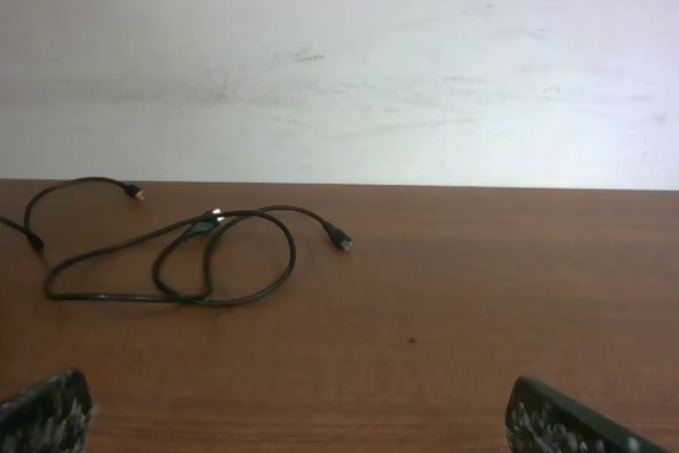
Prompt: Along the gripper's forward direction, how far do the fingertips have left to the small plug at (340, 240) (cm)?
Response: That'd be 36.0 centimetres.

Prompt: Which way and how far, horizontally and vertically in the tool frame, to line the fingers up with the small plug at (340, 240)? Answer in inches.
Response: Shift 1.4 inches to the right and 5.4 inches down.

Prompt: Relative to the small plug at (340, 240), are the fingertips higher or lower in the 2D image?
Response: The fingertips are lower in the 2D image.

